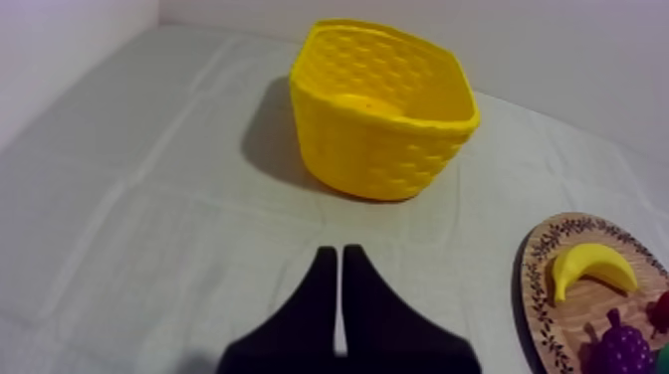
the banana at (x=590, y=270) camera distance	37cm.
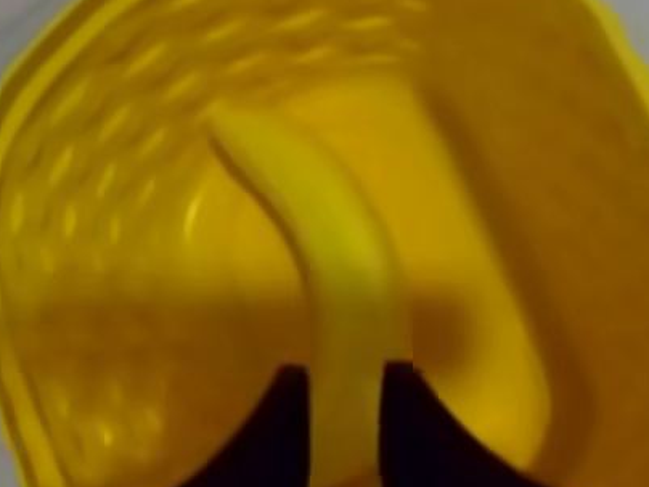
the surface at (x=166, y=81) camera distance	20cm.
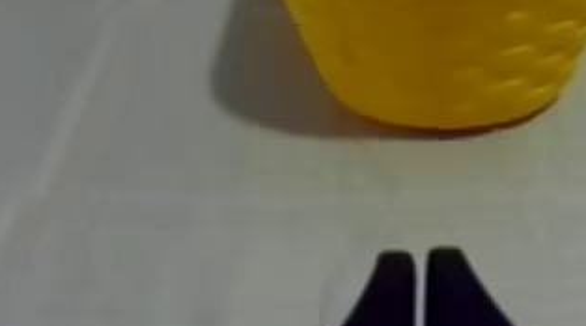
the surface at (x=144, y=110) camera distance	42cm.
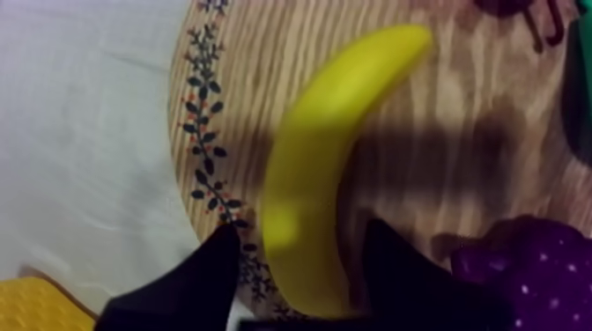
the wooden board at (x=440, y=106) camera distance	16cm.
